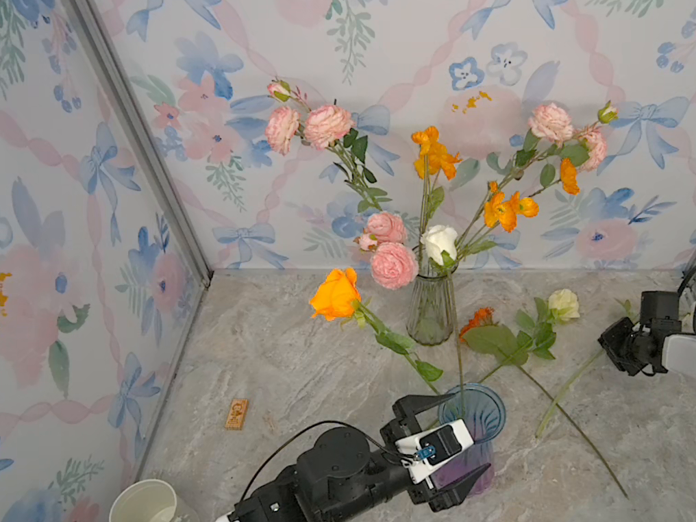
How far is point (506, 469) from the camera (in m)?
0.927
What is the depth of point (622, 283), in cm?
122.1
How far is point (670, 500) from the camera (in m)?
0.893
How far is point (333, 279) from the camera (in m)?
0.632
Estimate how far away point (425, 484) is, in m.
0.579
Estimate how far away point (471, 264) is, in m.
1.260
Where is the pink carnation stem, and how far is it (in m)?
(392, 266), 0.776 m
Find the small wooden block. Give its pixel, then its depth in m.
(238, 414), 0.979 m
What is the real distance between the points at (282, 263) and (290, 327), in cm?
20.3
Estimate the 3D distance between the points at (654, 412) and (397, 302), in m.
0.581
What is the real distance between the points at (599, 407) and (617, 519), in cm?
21.6
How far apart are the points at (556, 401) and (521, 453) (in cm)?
13.5
